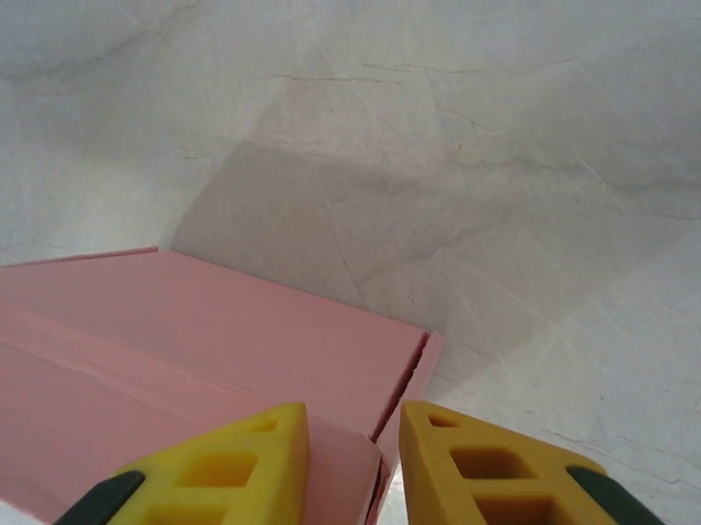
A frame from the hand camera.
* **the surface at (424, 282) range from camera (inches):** 8
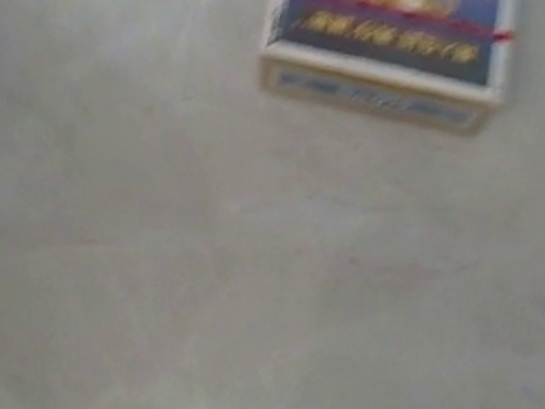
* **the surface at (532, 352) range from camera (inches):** 7
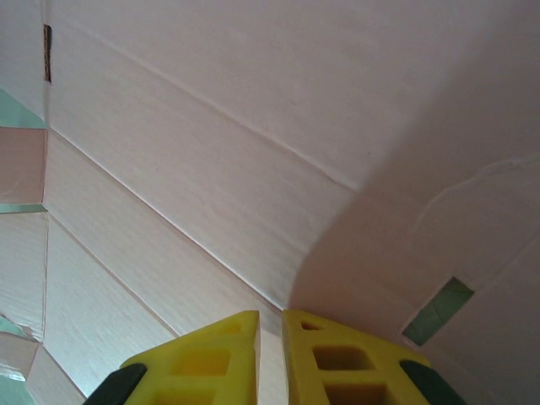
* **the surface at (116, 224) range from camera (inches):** 5
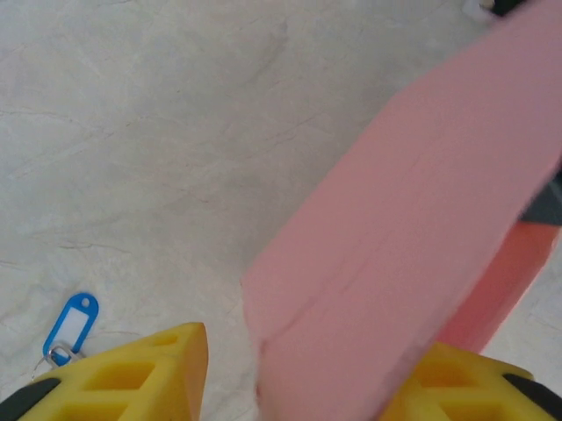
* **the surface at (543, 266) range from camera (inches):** 9
